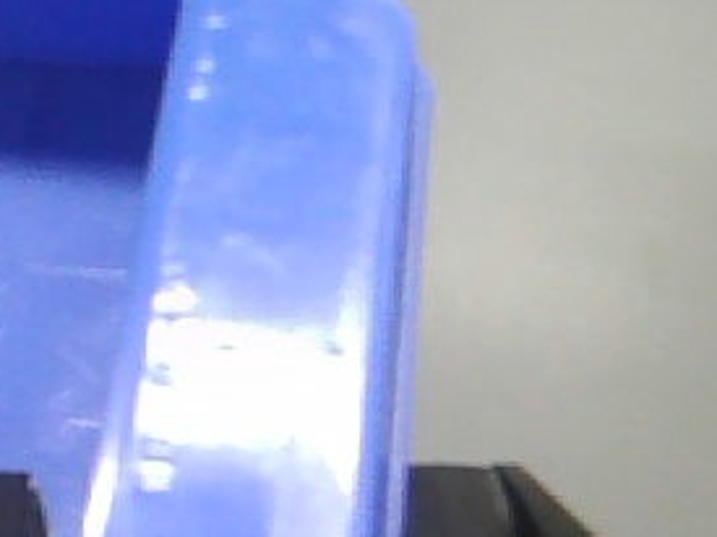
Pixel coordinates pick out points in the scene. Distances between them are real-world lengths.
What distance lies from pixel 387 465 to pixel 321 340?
0.011m

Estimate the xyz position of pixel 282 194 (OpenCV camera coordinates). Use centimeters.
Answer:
(-0.6, -0.6, 11.0)

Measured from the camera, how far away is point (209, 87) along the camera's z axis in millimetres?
115

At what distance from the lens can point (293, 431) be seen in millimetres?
98

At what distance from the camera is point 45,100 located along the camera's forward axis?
306mm

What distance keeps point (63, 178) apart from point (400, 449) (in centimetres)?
20.5

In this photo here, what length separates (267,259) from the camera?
0.351 ft

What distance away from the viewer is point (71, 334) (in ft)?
0.902

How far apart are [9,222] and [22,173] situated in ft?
0.041

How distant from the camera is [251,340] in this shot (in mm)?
103

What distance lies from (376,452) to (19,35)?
0.649 ft

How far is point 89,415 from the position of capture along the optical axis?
0.945ft

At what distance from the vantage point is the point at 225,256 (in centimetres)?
10.7

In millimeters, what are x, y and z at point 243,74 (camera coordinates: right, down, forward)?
(-10, -18, 115)

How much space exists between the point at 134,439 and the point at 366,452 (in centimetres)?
1.8

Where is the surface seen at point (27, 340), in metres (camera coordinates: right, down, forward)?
(-0.074, 0.016, 0.282)

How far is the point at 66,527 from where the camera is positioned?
29.6cm
